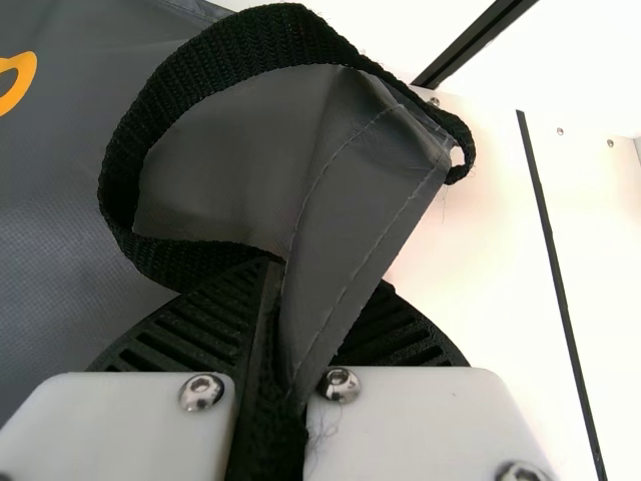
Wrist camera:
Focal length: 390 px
Which is farther from the spot the photo was taken from, the point at 626,244 or the point at 547,259?
point at 626,244
What distance separates the point at 628,342 from the point at 370,20 (millimeters)? A rough figure will do. Leave out the unit.
559
In this picture, how far from the camera is the point at 21,162 (millimeters)? A rough figure will do. Leave out the unit.
236
Estimate depth: the point at 370,20. Report lengths in millimeters. A rough figure will do. Leave out the unit.
395
Can you tell how far the point at 628,342 is from the camera (millimeters)? A rough figure will do. Leave out the unit.
551
